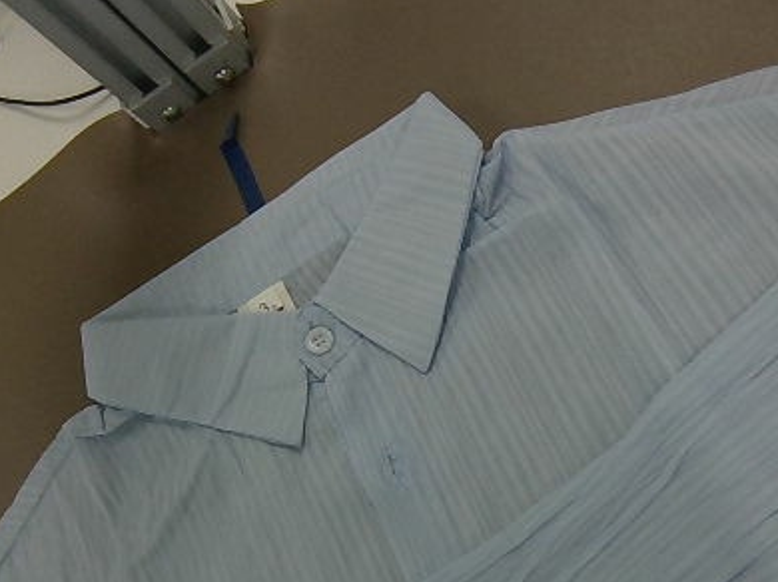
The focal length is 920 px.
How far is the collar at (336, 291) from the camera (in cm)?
42.1
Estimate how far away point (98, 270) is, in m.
0.47
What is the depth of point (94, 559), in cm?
42.6
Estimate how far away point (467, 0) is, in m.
0.42
